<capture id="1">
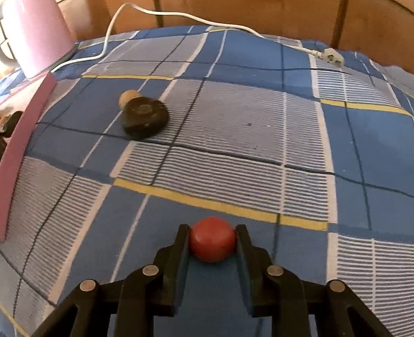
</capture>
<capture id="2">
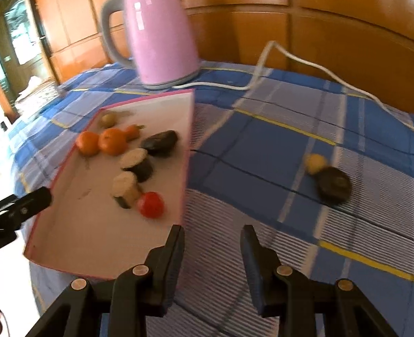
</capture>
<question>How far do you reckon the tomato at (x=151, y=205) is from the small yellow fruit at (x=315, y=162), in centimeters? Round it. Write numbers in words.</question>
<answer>Eighteen centimetres.</answer>
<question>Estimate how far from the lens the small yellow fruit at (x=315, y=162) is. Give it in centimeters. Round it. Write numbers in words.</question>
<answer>Twenty-one centimetres.</answer>
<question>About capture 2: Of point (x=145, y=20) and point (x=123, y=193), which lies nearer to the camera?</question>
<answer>Point (x=123, y=193).</answer>
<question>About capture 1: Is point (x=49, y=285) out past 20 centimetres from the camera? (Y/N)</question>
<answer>N.</answer>
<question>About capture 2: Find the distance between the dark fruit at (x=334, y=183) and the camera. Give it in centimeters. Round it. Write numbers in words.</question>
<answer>Eighteen centimetres.</answer>
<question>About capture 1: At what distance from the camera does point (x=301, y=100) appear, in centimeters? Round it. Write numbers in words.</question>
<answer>Twenty-one centimetres.</answer>
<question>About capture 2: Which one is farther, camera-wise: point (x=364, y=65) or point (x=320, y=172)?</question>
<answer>Point (x=364, y=65).</answer>
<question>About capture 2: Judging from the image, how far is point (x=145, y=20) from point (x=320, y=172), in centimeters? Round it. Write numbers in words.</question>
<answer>Forty centimetres.</answer>
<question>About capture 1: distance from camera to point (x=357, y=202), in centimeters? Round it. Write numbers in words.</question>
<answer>Thirteen centimetres.</answer>
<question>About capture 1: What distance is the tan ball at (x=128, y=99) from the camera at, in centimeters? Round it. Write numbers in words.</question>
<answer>Nineteen centimetres.</answer>
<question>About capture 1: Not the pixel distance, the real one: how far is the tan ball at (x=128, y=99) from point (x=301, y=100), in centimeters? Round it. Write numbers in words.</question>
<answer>Eighteen centimetres.</answer>
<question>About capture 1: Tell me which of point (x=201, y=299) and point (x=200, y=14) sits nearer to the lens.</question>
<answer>Point (x=201, y=299).</answer>
